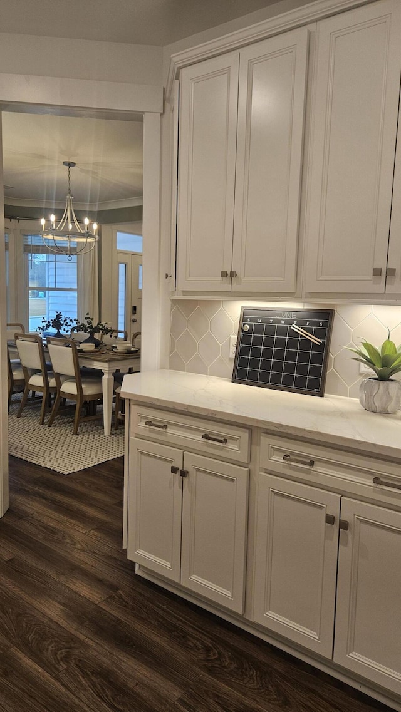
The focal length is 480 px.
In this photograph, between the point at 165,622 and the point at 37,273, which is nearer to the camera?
the point at 165,622

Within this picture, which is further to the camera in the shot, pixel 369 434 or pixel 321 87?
pixel 321 87

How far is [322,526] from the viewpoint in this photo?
1.70 meters

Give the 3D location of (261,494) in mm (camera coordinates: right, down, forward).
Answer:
(238, 539, 1852)

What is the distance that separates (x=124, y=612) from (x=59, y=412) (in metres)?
3.53

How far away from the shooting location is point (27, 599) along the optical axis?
7.23 ft

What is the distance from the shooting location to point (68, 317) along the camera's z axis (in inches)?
313

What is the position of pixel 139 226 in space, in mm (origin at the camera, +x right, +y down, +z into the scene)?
(-999, -2120, 7773)

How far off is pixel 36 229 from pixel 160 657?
6.91 meters

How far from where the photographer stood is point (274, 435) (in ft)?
5.89

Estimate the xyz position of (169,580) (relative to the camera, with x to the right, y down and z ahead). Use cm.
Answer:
(-15, 106, 225)

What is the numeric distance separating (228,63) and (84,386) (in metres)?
3.50

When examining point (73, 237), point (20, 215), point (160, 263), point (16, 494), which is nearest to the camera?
point (160, 263)

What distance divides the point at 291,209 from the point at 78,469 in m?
2.79

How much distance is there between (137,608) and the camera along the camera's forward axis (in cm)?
215

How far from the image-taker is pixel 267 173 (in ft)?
6.75

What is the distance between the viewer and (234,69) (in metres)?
2.13

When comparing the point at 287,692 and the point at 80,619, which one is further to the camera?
the point at 80,619

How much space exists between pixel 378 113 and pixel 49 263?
683cm

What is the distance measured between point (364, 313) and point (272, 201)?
638 millimetres

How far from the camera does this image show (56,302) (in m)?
7.92

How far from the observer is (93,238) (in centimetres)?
595

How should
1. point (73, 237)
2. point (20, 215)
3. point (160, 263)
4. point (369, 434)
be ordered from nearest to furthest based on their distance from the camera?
point (369, 434) → point (160, 263) → point (73, 237) → point (20, 215)
